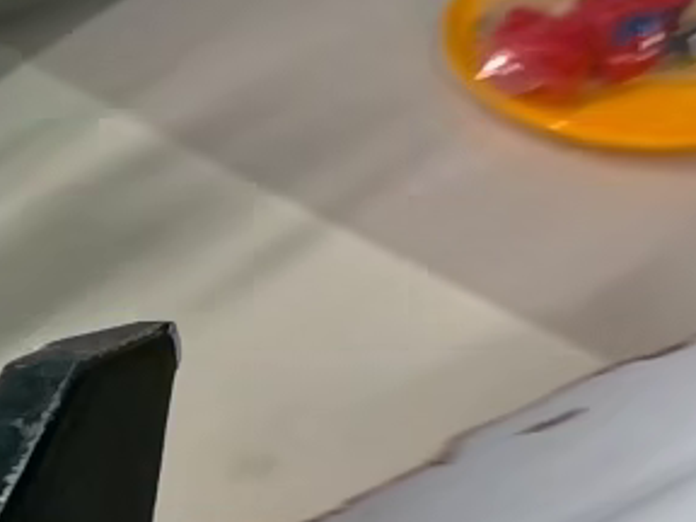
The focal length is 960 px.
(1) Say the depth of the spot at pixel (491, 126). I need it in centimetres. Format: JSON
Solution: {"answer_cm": 46.3}
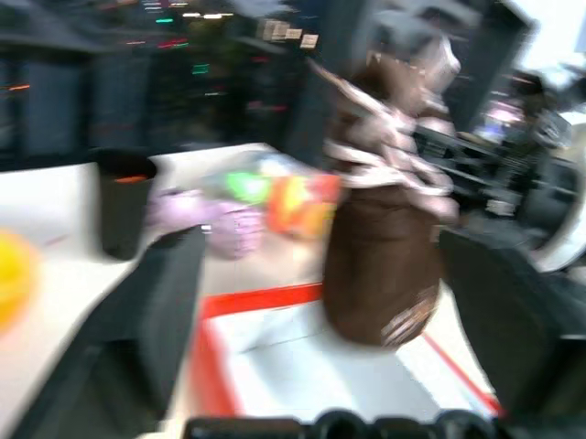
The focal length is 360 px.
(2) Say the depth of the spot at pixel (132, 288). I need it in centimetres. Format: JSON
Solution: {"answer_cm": 7.1}
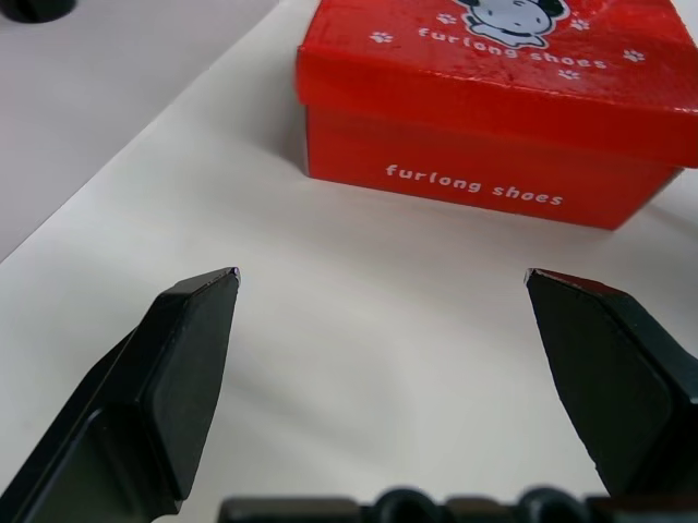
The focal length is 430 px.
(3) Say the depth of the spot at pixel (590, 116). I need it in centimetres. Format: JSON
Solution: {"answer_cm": 19.5}
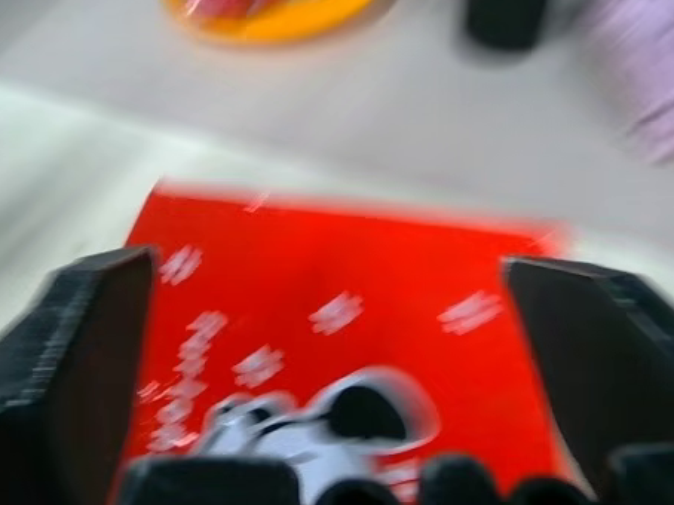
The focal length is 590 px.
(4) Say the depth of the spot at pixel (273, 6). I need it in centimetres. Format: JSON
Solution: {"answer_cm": 47.0}
